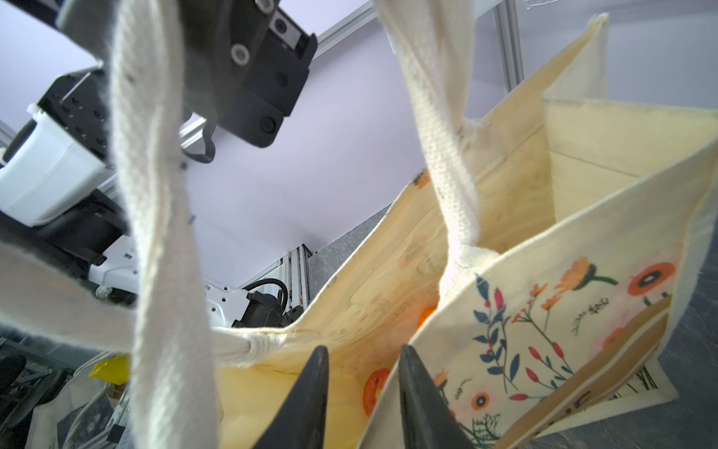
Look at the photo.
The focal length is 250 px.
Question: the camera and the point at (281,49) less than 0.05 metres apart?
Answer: No.

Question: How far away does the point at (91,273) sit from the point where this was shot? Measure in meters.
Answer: 0.303

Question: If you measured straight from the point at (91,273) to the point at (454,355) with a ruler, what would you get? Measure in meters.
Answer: 0.416

